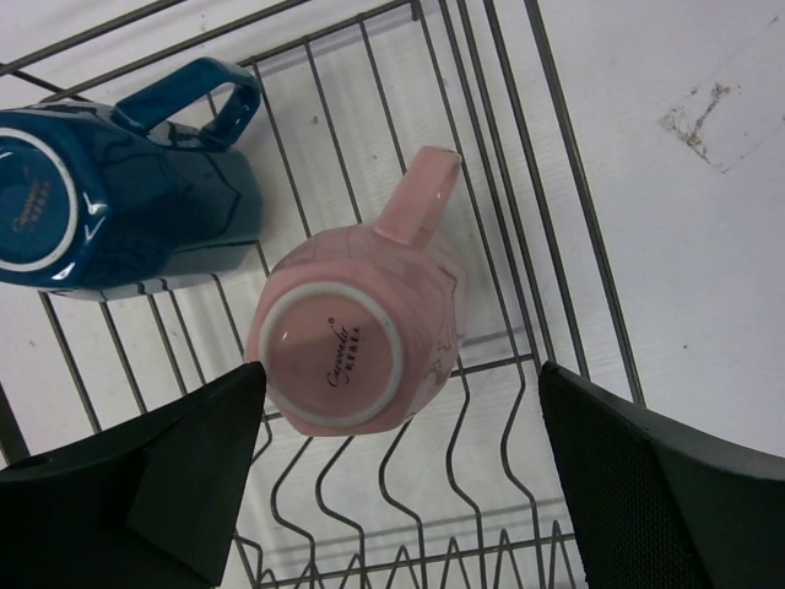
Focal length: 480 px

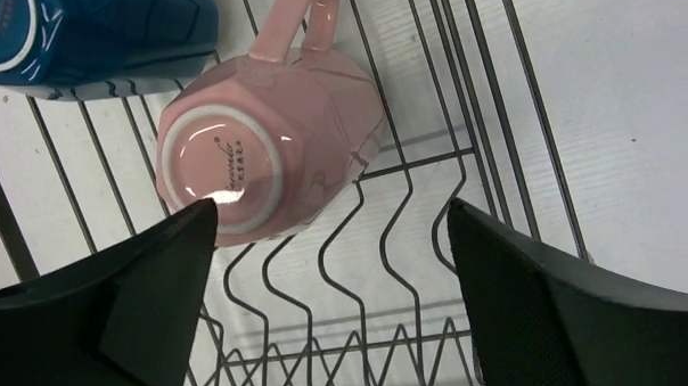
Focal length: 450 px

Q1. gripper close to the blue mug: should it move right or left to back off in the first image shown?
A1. right

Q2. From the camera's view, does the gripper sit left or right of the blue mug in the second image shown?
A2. right

